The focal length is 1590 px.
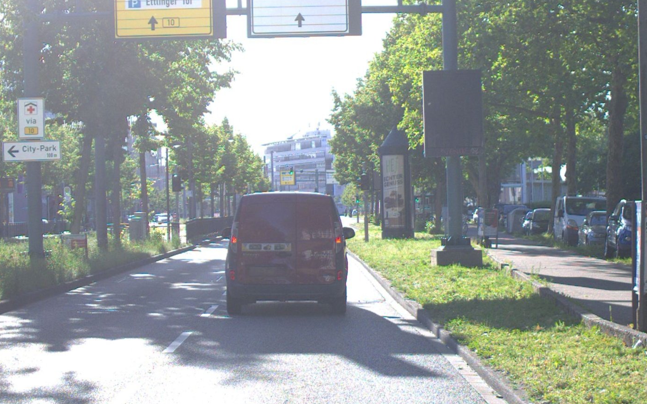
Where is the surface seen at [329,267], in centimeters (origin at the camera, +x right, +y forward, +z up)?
(8, 2203, -90)

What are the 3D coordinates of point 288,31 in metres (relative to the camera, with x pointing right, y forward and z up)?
(-0.77, 35.23, 3.74)

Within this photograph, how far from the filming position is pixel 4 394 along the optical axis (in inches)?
528

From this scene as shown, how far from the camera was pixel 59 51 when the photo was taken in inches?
1454

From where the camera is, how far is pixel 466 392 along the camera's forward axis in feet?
43.6

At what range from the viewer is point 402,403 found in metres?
12.5

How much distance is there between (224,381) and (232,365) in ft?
4.87

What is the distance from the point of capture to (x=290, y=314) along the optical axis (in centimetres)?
2402

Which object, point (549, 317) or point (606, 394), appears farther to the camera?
point (549, 317)

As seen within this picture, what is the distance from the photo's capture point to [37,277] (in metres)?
25.8

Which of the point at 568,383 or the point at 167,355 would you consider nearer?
the point at 568,383

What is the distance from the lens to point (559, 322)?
1873 centimetres

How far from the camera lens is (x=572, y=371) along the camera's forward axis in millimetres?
13276

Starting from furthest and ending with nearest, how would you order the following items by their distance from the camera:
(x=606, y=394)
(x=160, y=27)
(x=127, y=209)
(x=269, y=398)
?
(x=127, y=209), (x=160, y=27), (x=269, y=398), (x=606, y=394)

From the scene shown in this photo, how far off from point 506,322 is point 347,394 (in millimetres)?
6196

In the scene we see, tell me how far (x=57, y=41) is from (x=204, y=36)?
3.69m

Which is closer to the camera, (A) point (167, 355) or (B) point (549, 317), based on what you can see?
(A) point (167, 355)

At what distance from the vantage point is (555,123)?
6417 centimetres

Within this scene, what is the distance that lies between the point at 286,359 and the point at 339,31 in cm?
1977

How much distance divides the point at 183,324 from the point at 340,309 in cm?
232

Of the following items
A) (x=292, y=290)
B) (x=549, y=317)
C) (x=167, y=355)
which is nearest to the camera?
(x=167, y=355)

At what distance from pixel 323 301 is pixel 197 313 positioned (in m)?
2.74

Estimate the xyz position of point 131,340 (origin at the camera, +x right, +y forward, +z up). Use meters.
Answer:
(-2.30, 19.04, -1.64)
